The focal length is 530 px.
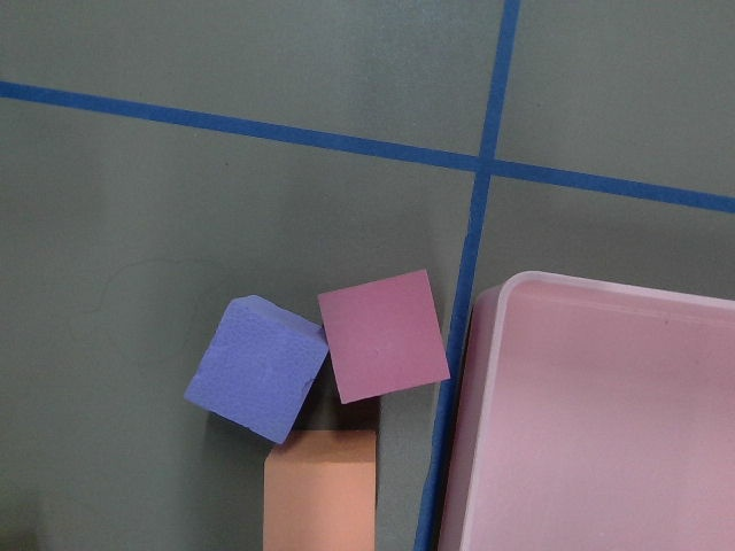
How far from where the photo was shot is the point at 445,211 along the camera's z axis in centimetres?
34.0

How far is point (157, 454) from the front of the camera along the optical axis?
0.345 metres

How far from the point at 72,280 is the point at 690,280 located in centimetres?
39.8

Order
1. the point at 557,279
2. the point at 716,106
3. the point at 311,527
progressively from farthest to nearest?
the point at 716,106
the point at 311,527
the point at 557,279

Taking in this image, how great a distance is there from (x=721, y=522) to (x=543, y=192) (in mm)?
240

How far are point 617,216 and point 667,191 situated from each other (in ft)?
0.118

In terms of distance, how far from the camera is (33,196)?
0.345 meters

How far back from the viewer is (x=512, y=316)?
1.113 feet

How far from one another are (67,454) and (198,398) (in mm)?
132

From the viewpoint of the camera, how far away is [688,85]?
33.7 centimetres

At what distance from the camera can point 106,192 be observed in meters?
0.344

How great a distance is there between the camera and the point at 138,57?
343 mm

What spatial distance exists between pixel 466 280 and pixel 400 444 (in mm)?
114

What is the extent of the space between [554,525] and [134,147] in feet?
1.194

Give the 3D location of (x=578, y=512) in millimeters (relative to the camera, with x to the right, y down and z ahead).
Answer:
(135, 153, 338)

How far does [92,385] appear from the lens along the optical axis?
345 mm

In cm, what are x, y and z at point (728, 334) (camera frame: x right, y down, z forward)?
(23.0, 3.9, 33.6)

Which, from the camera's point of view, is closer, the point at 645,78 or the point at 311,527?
the point at 311,527

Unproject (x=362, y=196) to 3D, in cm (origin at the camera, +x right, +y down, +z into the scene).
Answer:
(-0.3, -4.9, 34.1)

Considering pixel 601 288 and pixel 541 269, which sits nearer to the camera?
pixel 601 288

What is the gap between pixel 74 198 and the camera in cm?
34.5

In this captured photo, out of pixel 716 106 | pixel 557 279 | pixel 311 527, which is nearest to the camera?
pixel 557 279

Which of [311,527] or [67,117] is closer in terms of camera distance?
[311,527]
